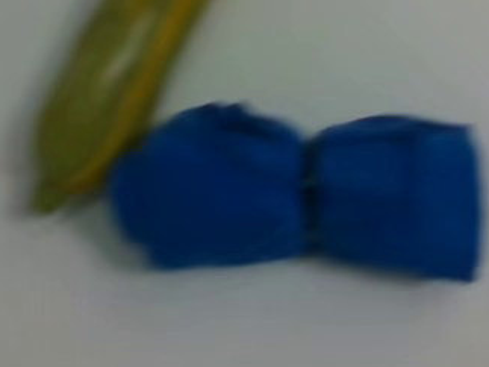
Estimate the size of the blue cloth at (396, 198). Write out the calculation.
True size ≈ 6.9 cm
Edges: (314, 198), (480, 198)
Apparent size = 480 - 314 = 166 px
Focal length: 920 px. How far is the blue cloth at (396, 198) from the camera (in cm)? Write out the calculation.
Depth = focal length * true size / apparent size = 920 * 6.9 / 166 = 38.2 cm
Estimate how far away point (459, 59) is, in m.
0.456
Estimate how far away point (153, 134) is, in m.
0.399
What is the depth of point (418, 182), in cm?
38.3
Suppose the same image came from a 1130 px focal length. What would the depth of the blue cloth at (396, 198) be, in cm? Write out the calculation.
Depth = focal length * true size / apparent size = 1130 * 6.9 / 166 = 47.0 cm
